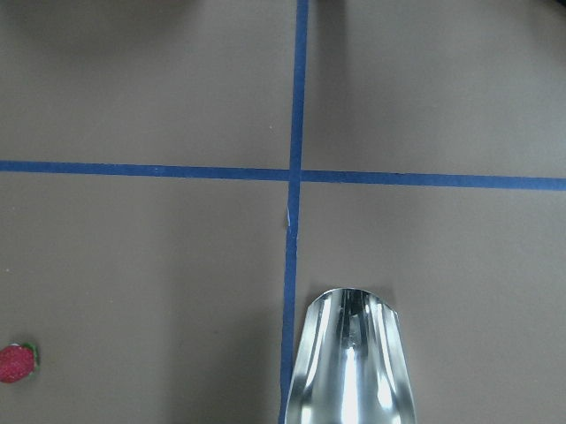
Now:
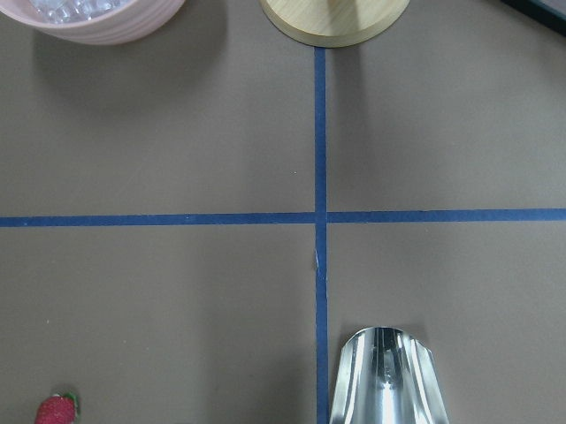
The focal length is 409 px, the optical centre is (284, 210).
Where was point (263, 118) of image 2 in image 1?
[239, 68]
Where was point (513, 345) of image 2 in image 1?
[478, 311]
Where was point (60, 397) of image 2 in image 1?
[19, 346]
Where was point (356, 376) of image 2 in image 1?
[321, 336]
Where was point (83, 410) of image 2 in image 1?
[43, 361]
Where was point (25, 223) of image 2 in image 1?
out of view
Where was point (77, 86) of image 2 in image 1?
[42, 22]
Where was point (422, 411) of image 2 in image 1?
[384, 372]
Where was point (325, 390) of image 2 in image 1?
[290, 349]
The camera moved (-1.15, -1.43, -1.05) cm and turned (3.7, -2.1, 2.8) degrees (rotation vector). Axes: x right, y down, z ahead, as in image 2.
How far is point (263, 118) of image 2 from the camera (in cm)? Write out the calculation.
In image 1: (239, 68)
Lens distortion: small
Corrected for the turn = (239, 68) rotated by (-3.7, 2.1, -2.8) degrees = (249, 99)
Shift in y = 99 - 118 = -19 px
Pixels from centre = 99 - 210 = -111 px
Depth = (focal length * move down - pixels from centre * move ahead) / shift = (409 * (-1.43) - (-111) * (-1.05)) / (-19) = (-584.87 - 116.55) / (-19) = -701.42 / (-19) = 36.9 cm
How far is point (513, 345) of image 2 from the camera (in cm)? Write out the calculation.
In image 1: (478, 311)
Lens distortion: small
Corrected for the turn = (478, 311) rotated by (-3.7, 2.1, -2.8) degrees = (506, 331)
Shift in y = 331 - 345 = -14 px
Pixels from centre = 331 - 210 = 121 px
Depth = (focal length * move down - pixels from centre * move ahead) / shift = (409 * (-1.43) - 121 * (-1.05)) / (-14) = (-584.87 - (-127.05)) / (-14) = -457.82 / (-14) = 32.7 cm
